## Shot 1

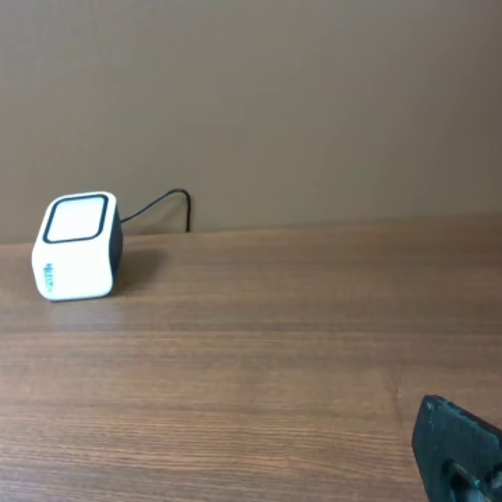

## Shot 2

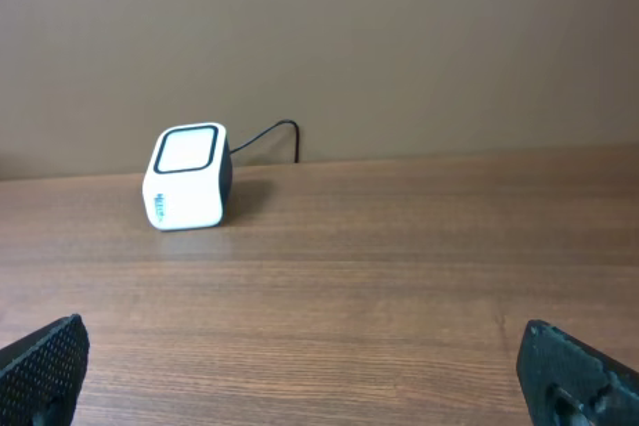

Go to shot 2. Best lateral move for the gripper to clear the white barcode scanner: right.
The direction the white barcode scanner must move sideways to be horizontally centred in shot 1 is right.
